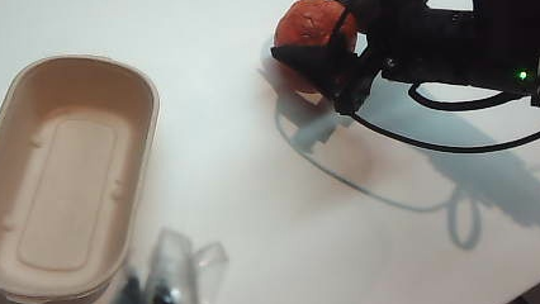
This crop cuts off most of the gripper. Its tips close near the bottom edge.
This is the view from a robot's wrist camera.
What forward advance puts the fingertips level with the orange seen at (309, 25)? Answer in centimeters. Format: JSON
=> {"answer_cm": 38.6}
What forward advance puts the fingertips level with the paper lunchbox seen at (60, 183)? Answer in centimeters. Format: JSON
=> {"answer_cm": 28.4}
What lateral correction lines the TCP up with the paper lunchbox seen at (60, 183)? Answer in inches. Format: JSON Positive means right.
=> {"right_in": -4.0}
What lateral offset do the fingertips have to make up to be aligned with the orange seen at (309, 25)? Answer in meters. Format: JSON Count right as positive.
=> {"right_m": 0.100}
